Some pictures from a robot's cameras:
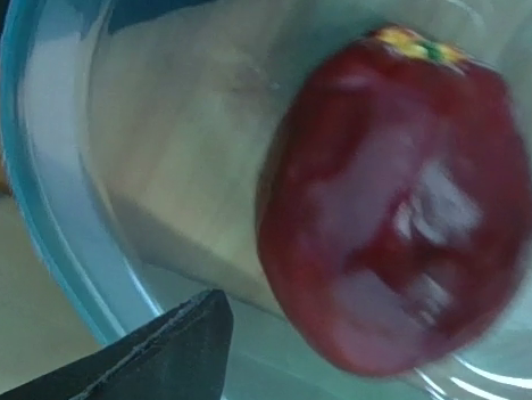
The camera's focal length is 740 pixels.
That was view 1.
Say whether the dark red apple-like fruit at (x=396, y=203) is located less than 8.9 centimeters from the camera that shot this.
nope

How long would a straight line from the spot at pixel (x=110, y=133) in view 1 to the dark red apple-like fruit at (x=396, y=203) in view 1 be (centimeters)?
10.5 centimeters

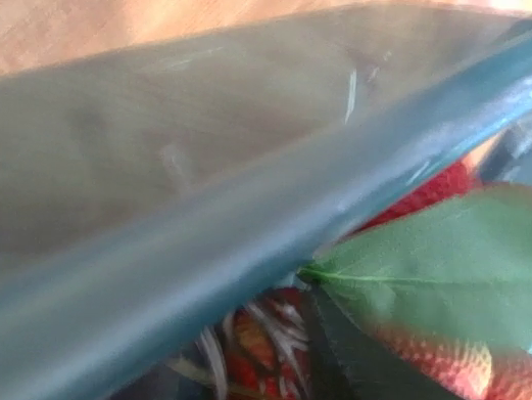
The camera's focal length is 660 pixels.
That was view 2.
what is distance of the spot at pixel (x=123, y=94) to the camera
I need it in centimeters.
12.8 centimeters

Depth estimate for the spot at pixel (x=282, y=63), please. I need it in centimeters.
15.4 centimeters

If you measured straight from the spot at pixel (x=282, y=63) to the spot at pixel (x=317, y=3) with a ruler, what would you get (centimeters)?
2.6 centimeters

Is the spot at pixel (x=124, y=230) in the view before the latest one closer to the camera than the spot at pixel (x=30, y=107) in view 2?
nope

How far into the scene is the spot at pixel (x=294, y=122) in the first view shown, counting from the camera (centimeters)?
20.5 centimeters

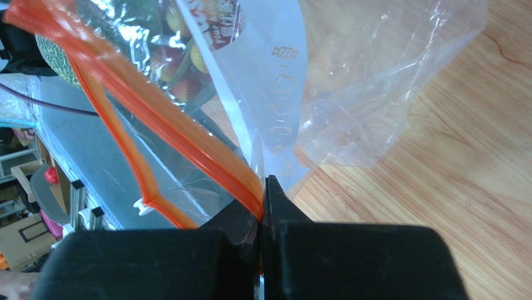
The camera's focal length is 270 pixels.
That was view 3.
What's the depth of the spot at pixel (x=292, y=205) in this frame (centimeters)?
9.7 centimeters

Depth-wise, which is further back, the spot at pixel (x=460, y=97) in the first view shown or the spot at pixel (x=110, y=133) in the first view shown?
the spot at pixel (x=110, y=133) in the first view shown

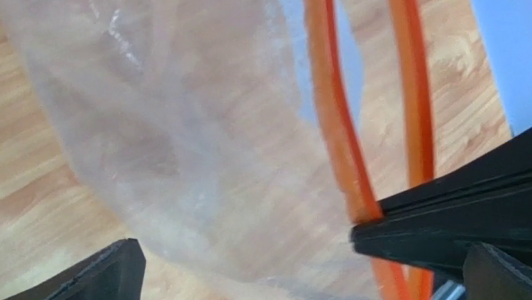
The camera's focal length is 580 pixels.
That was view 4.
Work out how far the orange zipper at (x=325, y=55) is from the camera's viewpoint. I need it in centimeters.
19.4 centimeters

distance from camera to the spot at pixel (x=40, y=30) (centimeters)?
36.7 centimeters

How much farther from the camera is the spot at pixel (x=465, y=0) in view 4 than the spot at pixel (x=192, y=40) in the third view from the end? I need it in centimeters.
49.0 centimeters

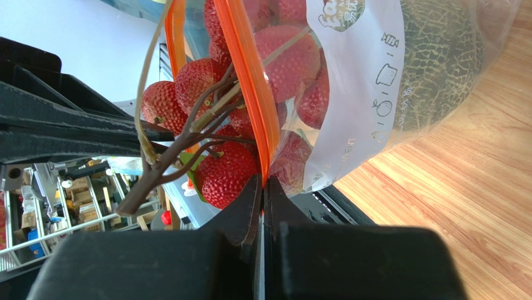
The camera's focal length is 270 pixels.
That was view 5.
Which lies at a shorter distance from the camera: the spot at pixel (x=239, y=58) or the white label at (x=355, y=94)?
the spot at pixel (x=239, y=58)

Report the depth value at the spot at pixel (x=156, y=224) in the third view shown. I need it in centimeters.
60.8 centimeters

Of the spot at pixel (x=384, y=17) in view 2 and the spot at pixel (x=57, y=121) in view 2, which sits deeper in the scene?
the spot at pixel (x=384, y=17) in view 2

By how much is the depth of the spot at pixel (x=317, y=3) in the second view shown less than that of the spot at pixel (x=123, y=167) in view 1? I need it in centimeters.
8.6 centimeters

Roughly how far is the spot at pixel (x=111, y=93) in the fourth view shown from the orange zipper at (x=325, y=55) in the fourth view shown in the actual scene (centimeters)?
22.8 centimeters

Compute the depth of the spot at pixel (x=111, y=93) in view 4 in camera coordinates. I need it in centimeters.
38.8 centimeters

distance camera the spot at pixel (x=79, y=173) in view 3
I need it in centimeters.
79.0 centimeters

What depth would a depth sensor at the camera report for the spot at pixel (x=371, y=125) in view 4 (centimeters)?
53.7 centimeters

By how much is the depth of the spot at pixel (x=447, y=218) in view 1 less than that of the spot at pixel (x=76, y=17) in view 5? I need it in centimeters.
45.9 centimeters

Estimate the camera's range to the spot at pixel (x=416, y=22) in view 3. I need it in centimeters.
21.7 centimeters

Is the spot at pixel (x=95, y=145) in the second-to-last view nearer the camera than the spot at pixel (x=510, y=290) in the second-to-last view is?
nope

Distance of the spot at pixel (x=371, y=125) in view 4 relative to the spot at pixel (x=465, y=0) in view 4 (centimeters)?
20.6 centimeters

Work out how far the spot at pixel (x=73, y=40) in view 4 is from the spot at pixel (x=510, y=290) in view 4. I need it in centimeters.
32.9 centimeters

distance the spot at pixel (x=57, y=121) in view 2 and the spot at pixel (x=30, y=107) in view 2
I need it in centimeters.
0.6 centimeters

